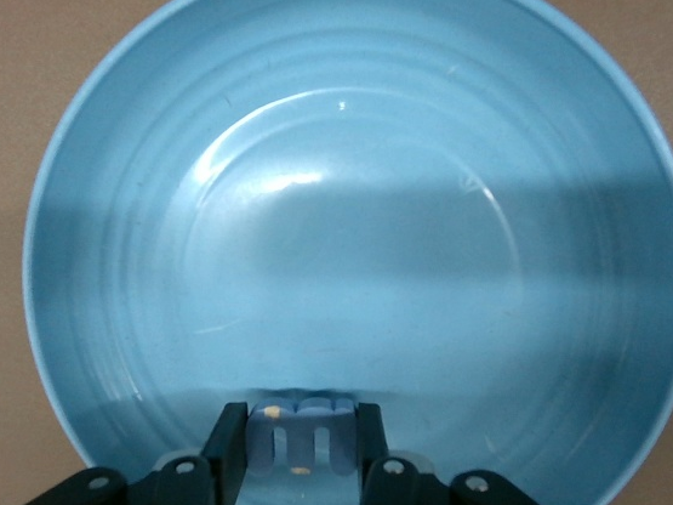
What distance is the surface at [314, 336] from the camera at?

The depth is 6.4 in.

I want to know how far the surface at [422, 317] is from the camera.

Roughly 6.3 in from the viewpoint.

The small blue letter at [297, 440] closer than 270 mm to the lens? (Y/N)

Y

